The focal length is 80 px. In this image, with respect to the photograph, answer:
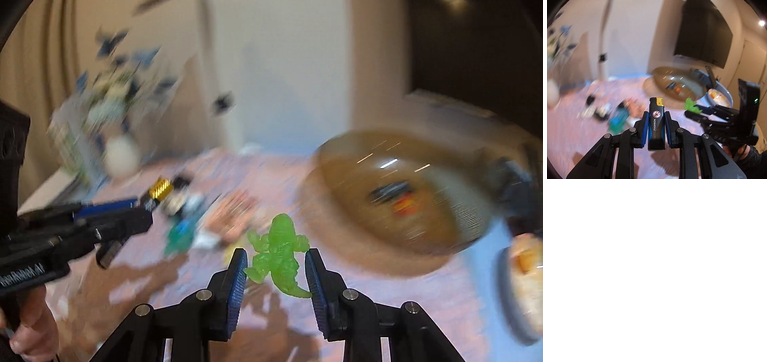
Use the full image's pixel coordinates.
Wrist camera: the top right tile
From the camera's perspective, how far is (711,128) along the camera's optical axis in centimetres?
11.7

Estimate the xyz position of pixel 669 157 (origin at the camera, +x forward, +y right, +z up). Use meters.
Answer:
(0.168, 0.035, -0.170)

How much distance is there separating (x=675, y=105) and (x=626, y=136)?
28.5cm

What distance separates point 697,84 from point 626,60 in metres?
0.411

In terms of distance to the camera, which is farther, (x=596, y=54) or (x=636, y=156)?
(x=596, y=54)

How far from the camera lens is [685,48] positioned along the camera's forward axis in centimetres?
40.3

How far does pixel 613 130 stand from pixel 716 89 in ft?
2.085

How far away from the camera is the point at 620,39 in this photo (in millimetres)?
318

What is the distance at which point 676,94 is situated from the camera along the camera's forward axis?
15.29 inches

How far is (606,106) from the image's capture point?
25.5 cm

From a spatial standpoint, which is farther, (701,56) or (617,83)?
(701,56)

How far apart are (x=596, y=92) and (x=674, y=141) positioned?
33.2 centimetres

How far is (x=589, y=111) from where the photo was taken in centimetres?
22.0

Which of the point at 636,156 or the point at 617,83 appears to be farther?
the point at 617,83

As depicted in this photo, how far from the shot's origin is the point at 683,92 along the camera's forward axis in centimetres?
41.5

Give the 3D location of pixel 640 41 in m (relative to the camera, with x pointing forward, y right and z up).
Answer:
(0.371, -0.081, 0.257)

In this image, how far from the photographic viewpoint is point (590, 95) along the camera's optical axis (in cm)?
25.2
